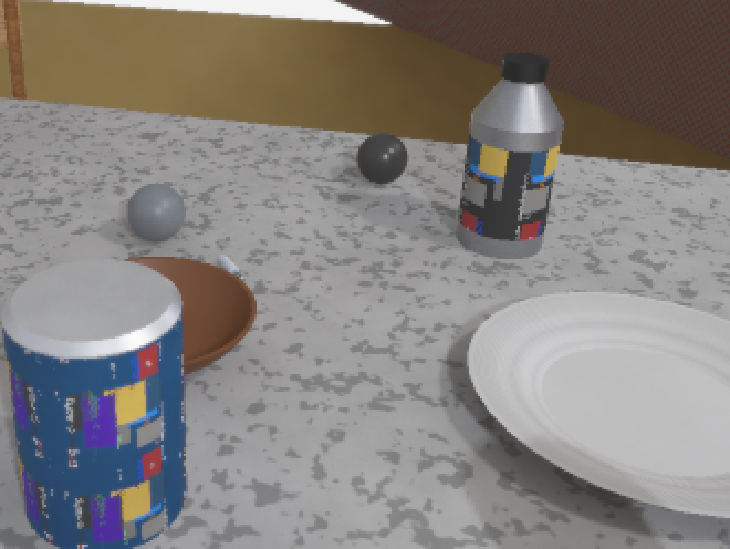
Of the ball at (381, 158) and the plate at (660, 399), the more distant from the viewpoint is the ball.
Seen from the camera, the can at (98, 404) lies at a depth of 336 mm.
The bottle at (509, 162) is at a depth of 615 mm.
